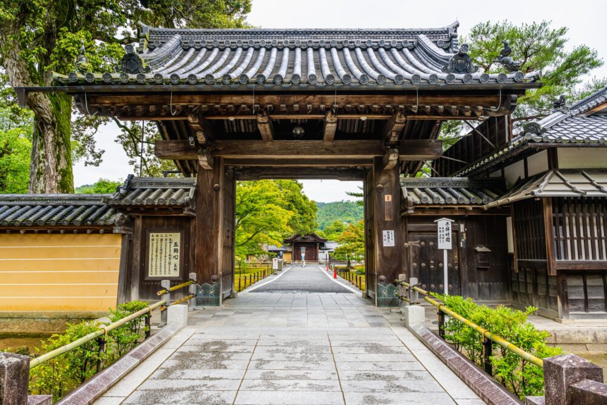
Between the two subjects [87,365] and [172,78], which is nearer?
[87,365]

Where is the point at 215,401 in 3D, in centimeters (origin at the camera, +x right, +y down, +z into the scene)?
(-91, 207, 377)

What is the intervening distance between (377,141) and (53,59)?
423 inches

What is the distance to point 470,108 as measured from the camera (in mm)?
6965

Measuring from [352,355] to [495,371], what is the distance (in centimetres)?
187

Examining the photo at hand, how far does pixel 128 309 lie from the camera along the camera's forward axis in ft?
18.8

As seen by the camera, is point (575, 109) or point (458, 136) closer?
point (575, 109)

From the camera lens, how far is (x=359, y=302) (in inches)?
400

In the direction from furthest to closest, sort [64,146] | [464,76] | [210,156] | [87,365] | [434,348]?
[64,146], [210,156], [464,76], [434,348], [87,365]

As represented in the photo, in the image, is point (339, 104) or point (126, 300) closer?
point (339, 104)

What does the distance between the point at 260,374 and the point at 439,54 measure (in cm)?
797

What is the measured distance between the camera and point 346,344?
582 centimetres

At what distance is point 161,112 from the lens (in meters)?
7.32

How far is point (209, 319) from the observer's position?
25.0 ft

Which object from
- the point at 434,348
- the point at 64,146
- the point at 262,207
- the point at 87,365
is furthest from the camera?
the point at 262,207

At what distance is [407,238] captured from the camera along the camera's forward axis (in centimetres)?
953

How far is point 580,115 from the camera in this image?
29.5ft

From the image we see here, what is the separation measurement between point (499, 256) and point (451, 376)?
6096 mm

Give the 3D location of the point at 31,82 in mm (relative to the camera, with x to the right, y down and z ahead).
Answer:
(-9253, -4073, 12352)

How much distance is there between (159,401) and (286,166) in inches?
289

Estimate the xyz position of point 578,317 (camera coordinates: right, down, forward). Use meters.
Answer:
(5.65, 2.37, 7.45)

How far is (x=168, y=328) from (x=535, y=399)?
17.8 feet

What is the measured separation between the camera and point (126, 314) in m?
5.48
